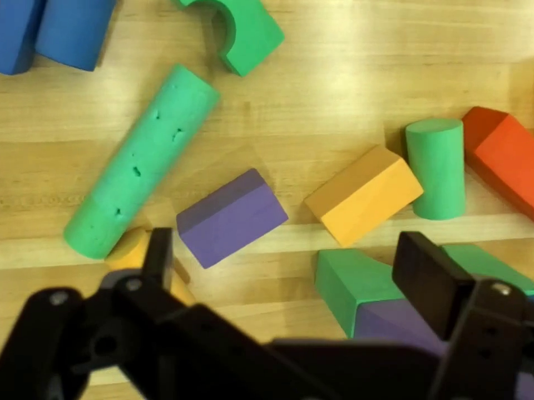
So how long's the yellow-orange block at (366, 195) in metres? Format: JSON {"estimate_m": 0.074}
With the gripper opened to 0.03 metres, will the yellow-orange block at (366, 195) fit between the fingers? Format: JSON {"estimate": false}
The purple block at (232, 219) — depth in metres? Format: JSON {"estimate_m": 0.295}
